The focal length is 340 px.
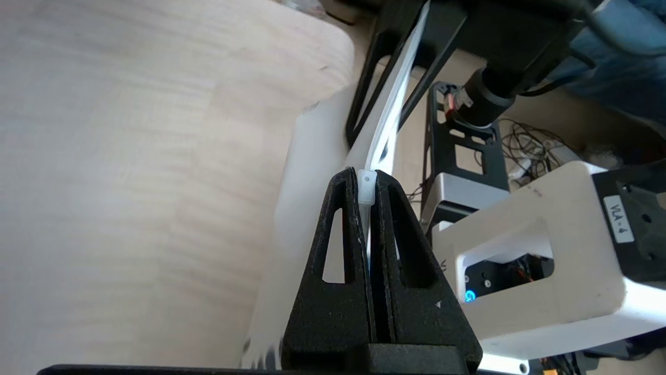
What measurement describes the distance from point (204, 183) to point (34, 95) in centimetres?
12.5

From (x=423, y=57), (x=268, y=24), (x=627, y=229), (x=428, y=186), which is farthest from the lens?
(x=428, y=186)

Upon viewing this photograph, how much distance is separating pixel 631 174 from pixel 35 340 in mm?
416

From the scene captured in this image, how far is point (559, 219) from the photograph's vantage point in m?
0.308

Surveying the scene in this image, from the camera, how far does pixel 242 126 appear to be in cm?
26.9

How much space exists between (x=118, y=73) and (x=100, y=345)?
7.52 inches

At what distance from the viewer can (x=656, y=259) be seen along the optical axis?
24.3 centimetres

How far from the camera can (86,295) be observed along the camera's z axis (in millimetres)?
184

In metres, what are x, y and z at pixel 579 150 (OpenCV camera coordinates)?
(1.348, -0.231, 1.825)

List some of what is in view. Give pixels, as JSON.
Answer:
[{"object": "taut zipper strip", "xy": [396, 99]}]

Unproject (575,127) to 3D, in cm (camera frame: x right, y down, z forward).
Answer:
(125.2, -33.3, 172.1)

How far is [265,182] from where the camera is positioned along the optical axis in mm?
254

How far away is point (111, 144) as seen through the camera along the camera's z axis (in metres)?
0.228

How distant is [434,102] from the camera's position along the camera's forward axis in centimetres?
63.0

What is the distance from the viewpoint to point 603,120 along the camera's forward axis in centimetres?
164.8

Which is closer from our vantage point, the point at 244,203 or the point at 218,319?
the point at 218,319

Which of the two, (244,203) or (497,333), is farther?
(497,333)

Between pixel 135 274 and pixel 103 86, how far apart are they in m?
0.143
